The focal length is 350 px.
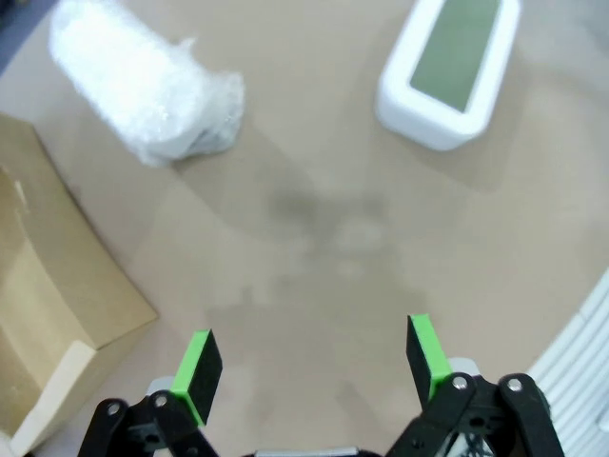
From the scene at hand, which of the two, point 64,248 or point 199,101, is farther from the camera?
point 64,248

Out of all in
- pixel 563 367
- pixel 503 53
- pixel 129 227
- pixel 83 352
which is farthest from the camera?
pixel 563 367

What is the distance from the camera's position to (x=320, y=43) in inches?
9.28

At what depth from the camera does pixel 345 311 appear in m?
0.238

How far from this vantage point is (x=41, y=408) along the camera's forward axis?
0.162 m

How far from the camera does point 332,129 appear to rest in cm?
23.7

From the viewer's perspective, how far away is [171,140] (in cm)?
16.6

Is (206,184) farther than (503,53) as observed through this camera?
Yes

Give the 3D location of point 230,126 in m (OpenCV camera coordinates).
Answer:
(-0.054, -0.075, 0.229)

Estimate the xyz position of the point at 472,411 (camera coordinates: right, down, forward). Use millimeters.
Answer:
(50, 54, 87)

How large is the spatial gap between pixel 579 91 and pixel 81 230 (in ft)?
1.432

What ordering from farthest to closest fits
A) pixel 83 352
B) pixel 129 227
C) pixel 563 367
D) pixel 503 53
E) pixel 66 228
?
pixel 563 367 > pixel 129 227 > pixel 66 228 > pixel 503 53 > pixel 83 352

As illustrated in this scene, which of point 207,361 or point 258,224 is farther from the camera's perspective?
point 258,224

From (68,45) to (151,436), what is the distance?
0.234 meters

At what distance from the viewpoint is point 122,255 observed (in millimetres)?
248

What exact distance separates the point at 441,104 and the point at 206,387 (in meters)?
0.192

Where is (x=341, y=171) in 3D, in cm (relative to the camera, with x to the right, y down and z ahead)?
(2.3, -4.3, 23.7)

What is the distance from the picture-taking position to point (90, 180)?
0.817 feet

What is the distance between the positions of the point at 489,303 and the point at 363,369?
0.107 metres

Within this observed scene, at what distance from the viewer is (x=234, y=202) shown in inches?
9.51

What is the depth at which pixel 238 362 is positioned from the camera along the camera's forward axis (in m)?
0.243

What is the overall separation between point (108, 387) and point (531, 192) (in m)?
0.389

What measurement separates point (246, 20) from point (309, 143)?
0.119 metres
